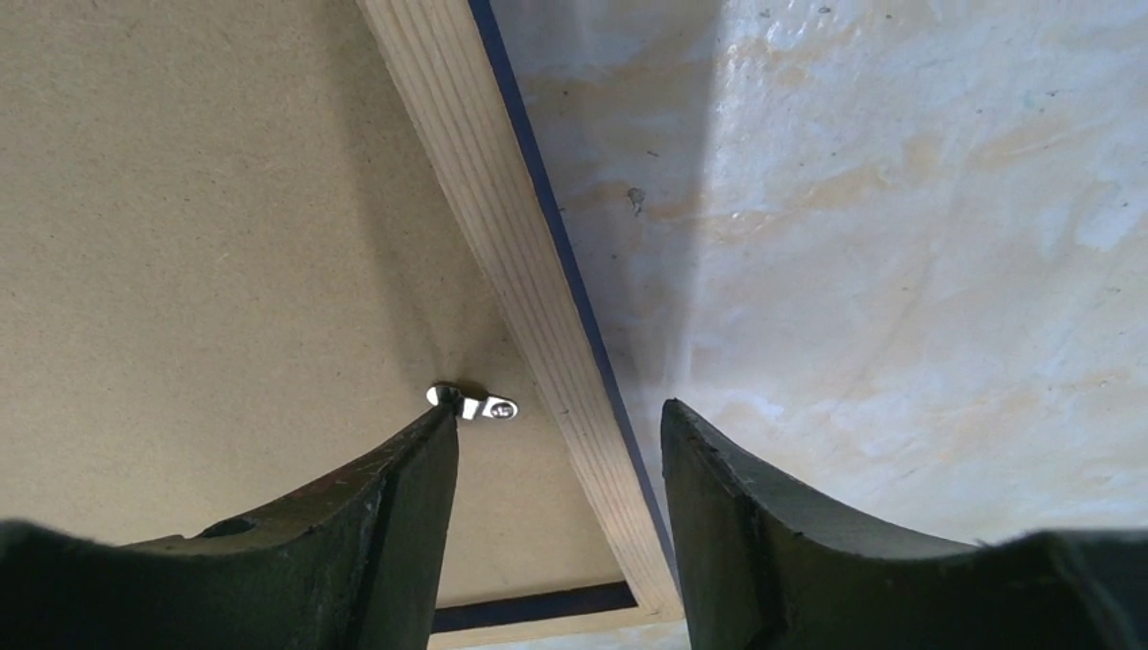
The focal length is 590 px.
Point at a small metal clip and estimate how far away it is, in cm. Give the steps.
Pixel: (475, 402)
Edges: (426, 396), (515, 411)
Size in pixels = sqrt((515 - 426)^2 + (411 - 396)^2) = 90 px
Real size: about 2.3 cm
Distance = focal length * real size / size in pixels = 590 * 2.3 / 90 = 15.1 cm
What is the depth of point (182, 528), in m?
0.183
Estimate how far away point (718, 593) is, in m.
0.094
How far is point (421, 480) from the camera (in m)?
0.108
